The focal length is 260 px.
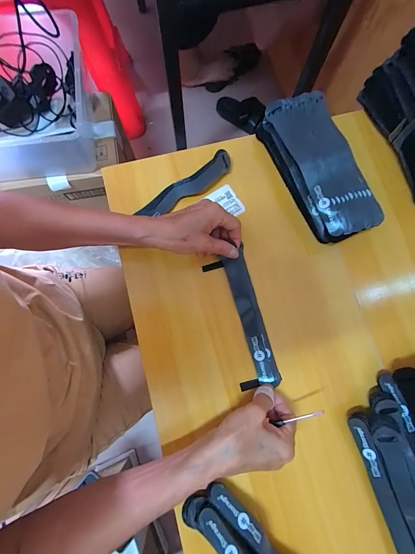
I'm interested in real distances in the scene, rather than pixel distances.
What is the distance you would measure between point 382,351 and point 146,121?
1.141 m

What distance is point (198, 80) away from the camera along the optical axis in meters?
1.029

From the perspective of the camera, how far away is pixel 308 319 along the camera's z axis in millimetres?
366

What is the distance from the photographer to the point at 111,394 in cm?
40.9

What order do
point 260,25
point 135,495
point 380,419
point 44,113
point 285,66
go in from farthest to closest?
point 285,66 → point 260,25 → point 44,113 → point 380,419 → point 135,495

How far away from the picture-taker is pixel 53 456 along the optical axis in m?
0.332

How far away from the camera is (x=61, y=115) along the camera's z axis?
0.640 m

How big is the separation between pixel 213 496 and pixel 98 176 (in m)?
0.641

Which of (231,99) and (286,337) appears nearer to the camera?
(286,337)

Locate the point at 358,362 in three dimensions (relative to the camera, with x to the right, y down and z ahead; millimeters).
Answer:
(199, 113, 347)

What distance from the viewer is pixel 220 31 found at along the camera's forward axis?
93.2 centimetres

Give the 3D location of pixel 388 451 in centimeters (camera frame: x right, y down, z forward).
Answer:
(20.1, 19.3, 29.2)

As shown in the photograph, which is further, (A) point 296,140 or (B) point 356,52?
(B) point 356,52

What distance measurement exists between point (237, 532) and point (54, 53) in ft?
2.972

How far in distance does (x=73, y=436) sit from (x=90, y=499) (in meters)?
0.105

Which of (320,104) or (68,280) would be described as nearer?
(320,104)

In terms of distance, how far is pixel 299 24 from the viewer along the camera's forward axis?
840mm

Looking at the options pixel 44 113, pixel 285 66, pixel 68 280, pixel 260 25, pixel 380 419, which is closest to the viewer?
pixel 380 419

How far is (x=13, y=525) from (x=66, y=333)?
0.651 feet

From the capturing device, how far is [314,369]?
347 mm

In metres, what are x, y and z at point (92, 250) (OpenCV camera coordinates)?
(-0.350, -0.081, 0.803)

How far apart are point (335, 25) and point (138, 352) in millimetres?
799

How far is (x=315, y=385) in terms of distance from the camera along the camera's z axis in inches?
13.35
